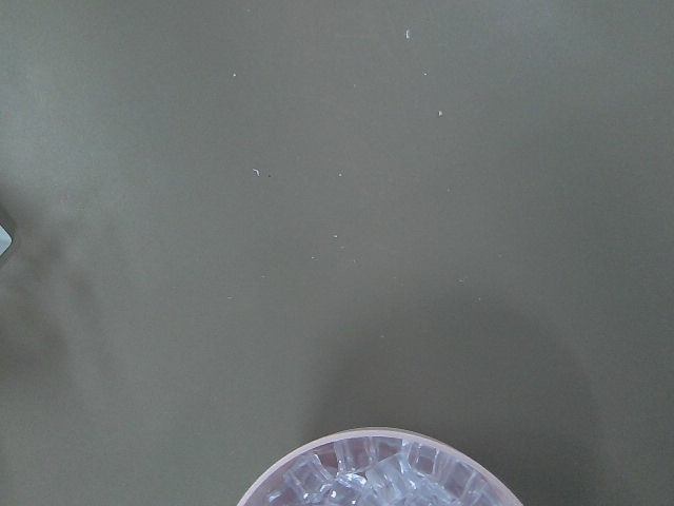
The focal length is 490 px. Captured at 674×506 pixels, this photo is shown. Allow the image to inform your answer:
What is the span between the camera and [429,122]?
0.39 meters

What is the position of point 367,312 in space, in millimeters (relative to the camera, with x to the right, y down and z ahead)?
(23, 44, 378)

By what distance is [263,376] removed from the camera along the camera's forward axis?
38.4cm

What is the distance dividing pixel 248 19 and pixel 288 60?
5.2 centimetres

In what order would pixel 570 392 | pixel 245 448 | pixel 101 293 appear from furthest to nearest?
pixel 101 293, pixel 245 448, pixel 570 392

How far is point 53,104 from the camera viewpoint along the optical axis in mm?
427

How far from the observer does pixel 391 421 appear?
369 mm

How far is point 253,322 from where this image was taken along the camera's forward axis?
1.275 ft

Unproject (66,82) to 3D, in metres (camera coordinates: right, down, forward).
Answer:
(-0.237, -0.151, 0.427)

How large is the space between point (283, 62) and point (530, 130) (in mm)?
204

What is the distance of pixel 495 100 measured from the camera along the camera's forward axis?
0.38m

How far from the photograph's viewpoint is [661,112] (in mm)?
364

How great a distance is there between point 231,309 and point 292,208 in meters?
0.10

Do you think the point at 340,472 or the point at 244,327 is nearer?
the point at 340,472

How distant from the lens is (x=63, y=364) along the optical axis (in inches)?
15.95

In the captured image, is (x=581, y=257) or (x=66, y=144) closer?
(x=581, y=257)

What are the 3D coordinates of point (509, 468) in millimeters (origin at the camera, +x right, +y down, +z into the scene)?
(125, 155, 356)

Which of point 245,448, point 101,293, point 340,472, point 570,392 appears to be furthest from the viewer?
point 101,293

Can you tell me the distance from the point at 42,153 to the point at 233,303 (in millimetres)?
217

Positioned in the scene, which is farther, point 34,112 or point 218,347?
point 34,112

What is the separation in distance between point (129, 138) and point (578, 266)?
37.5 cm

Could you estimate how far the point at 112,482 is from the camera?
1.284ft

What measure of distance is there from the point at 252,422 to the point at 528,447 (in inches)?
8.15
